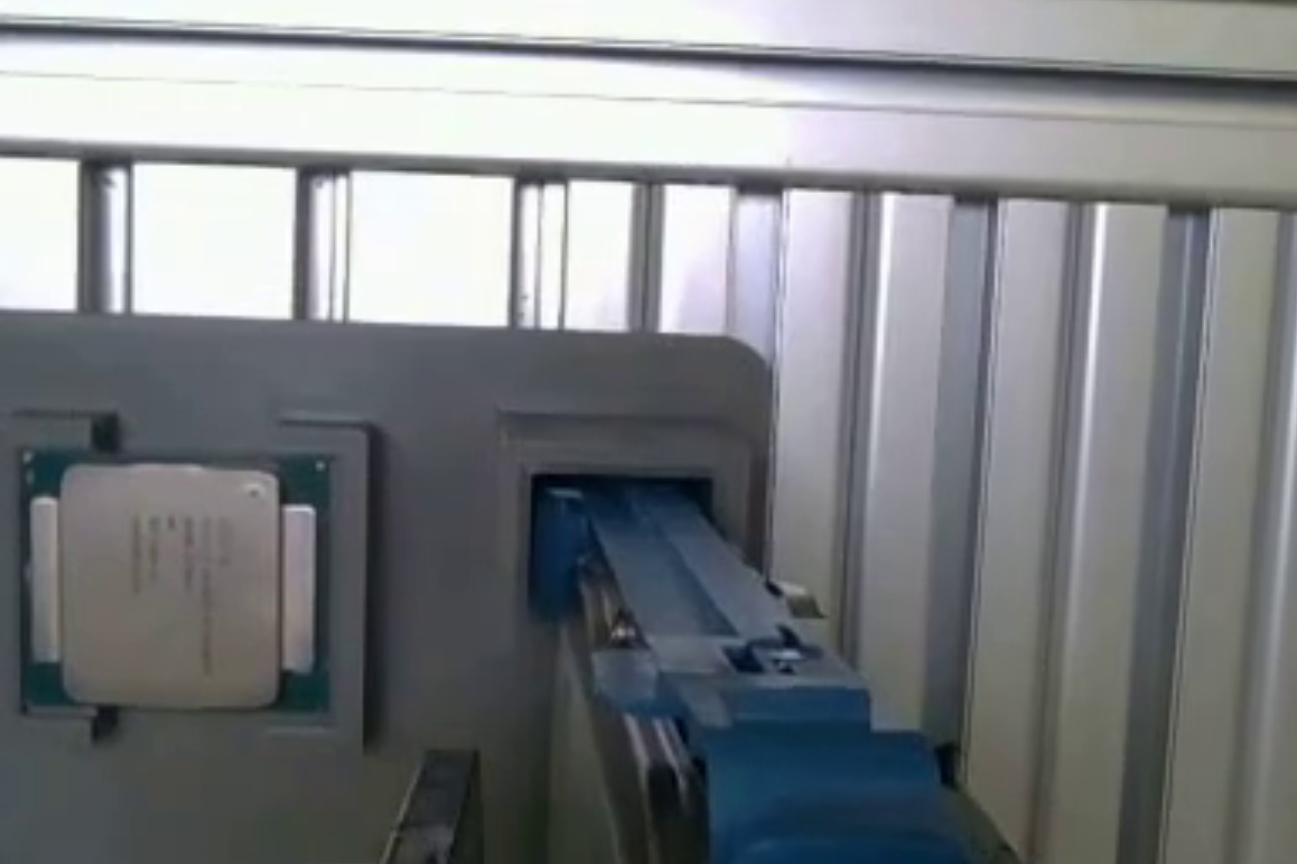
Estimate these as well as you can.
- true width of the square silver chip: 3.7 centimeters
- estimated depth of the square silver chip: 22.6 centimeters
